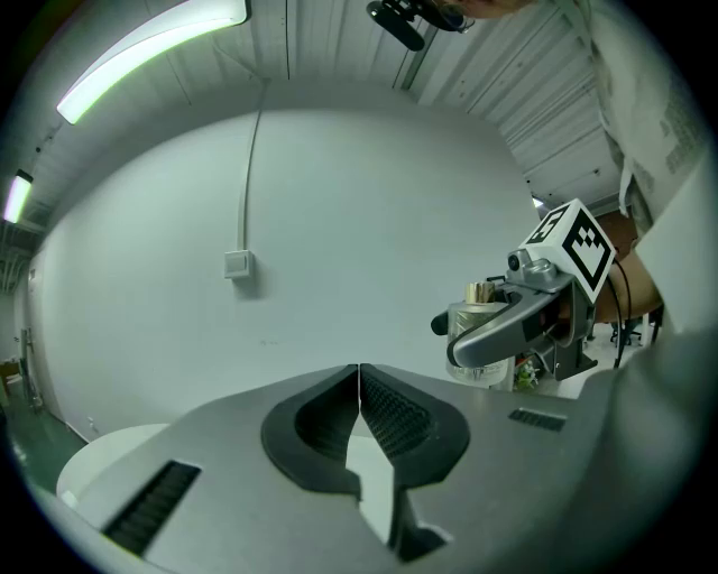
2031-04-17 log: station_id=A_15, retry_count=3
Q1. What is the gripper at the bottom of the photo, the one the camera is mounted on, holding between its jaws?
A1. Nothing, its jaws are empty.

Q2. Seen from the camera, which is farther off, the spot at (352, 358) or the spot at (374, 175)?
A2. The spot at (374, 175) is farther.

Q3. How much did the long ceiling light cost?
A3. Can't tell from the photo.

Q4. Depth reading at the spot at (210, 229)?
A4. Somewhere near 49.6 cm.

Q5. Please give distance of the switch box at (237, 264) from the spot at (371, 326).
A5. Approximately 49.4 cm.

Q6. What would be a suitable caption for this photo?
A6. A fisheye view from a gripper in a white-walled room, with a second gripper at the right.

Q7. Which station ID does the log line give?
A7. A_15

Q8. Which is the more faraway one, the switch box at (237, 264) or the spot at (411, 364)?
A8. The spot at (411, 364) is further away.

